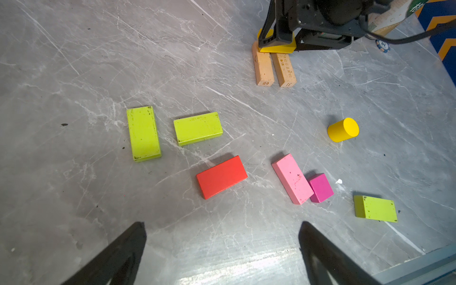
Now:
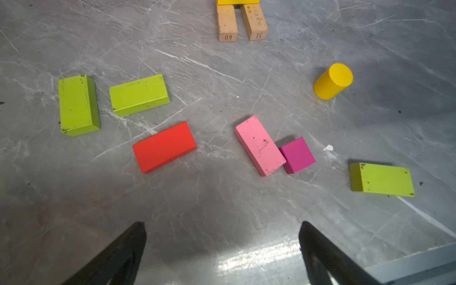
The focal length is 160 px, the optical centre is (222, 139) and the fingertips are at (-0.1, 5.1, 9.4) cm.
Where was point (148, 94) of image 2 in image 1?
[206, 129]
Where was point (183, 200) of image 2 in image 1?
[235, 223]
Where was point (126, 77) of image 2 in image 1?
[181, 109]
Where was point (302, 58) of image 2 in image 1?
[319, 106]
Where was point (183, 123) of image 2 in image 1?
[236, 157]
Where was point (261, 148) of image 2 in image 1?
[296, 182]
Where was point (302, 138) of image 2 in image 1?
[324, 174]
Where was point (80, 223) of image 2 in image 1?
[147, 244]
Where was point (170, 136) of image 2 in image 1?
[226, 168]
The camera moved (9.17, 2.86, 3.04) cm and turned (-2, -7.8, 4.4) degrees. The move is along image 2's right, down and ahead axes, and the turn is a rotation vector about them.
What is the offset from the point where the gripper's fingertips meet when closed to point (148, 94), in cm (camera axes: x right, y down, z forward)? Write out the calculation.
Match in image 1: (206, 129)
Lens distortion: small
Corrected for the turn = (206, 129) rotated by (2, 7.8, -4.4) degrees = (227, 124)
Disparity in x = 227 − 148 = 79 px
Pixels from centre = 227 − 222 = 5 px
Depth = (focal length × move right − pixels from centre × move ahead) / disparity = (160 × 9.17 − 5 × 3.04) / 79 = (1467.2 − 15.2) / 79 = 1452 / 79 = 18.4 cm
Right of the camera ≈ -8.5 cm
Down from the camera ≈ -4.9 cm
From the fingertips = (right, down, depth) − fingertips = (-8.5, -4.9, 18.4) − (-0.1, 5.1, 9.4) = (-8.4, -10.0, 9.0) cm
Between the fingers? no
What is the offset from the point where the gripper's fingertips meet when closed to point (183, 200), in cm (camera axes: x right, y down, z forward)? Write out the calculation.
Match in image 1: (235, 223)
Lens distortion: small
Corrected for the turn = (235, 223) rotated by (2, 7.8, -4.4) degrees = (263, 216)
Disparity in x = 263 − 183 = 80 px
Pixels from centre = 263 − 222 = 41 px
Depth = (focal length × move right − pixels from centre × move ahead) / disparity = (160 × 9.17 − 41 × 3.04) / 80 = (1467.2 − 124.64) / 80 = 1342.56 / 80 = 16.8 cm
Right of the camera ≈ -4.0 cm
Down from the camera ≈ 6.0 cm
From the fingertips = (right, down, depth) − fingertips = (-4.0, 6.0, 16.8) − (-0.1, 5.1, 9.4) = (-3.9, 0.9, 7.4) cm
Between the fingers? no
